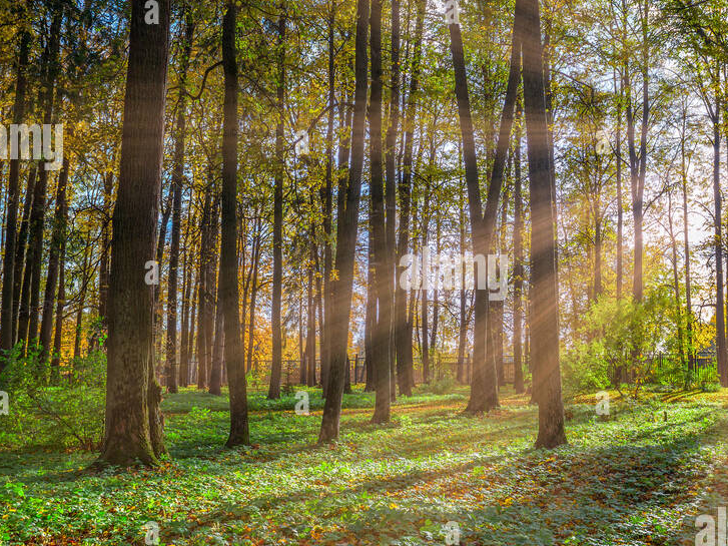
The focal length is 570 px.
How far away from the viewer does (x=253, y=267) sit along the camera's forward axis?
34.2m

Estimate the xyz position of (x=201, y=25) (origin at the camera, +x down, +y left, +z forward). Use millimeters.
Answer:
(-6383, 4041, 16438)

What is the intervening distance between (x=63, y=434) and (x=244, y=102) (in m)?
8.03

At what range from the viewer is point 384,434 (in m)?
13.0

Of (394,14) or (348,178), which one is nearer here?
(348,178)

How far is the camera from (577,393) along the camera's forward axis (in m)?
17.2

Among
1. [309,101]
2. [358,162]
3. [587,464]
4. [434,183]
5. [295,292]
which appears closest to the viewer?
[587,464]

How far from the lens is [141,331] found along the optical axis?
30.5ft

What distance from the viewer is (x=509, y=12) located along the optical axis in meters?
17.0

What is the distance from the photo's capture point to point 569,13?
15.2 metres

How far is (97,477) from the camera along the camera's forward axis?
27.0 ft

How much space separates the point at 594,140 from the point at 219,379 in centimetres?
2109

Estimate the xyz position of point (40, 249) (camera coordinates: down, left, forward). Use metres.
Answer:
(-0.60, 10.10, 20.34)

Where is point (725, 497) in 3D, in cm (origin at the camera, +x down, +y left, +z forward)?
(296, -478, 667)

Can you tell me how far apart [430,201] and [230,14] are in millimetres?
17470

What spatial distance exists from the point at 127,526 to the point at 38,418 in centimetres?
642

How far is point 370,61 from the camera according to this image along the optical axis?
1700cm

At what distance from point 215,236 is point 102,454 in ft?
76.3

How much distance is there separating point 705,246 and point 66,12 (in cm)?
2228

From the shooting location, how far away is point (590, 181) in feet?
80.9

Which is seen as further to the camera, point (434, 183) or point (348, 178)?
point (434, 183)

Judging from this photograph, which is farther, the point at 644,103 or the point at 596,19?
the point at 644,103

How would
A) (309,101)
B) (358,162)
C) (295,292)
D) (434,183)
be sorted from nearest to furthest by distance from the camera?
(358,162)
(309,101)
(434,183)
(295,292)
